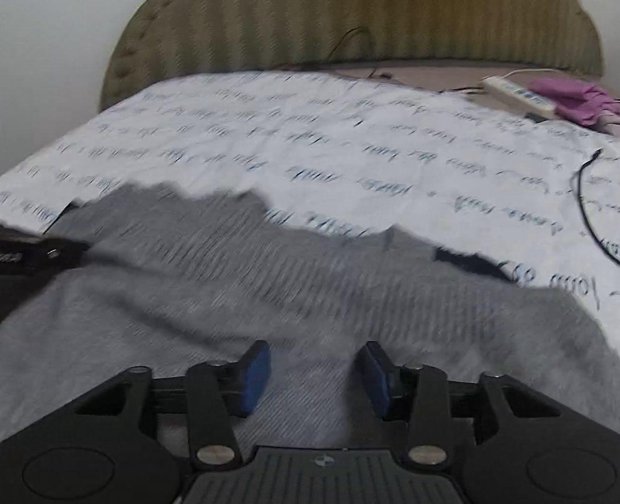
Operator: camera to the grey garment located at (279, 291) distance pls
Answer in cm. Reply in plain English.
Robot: Approximately 15.9 centimetres.
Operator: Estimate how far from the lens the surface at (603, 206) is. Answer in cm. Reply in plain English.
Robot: Somewhere near 25.0 centimetres.
